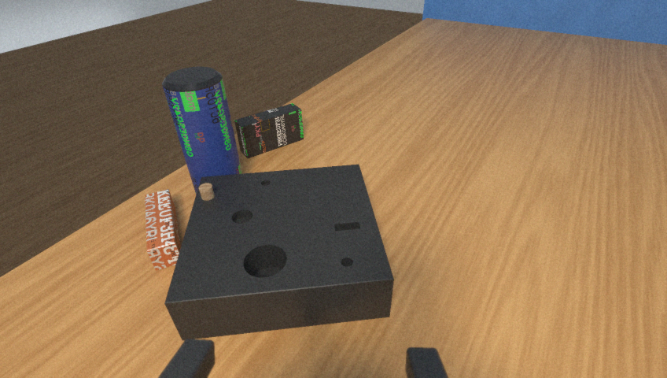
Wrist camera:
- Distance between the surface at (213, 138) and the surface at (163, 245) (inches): 4.2
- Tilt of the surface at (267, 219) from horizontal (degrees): 0
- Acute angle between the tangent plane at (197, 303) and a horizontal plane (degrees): 88
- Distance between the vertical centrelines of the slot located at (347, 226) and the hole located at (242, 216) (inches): 3.5
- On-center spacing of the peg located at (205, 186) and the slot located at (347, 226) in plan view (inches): 5.2
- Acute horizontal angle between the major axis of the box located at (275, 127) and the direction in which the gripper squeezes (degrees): 36
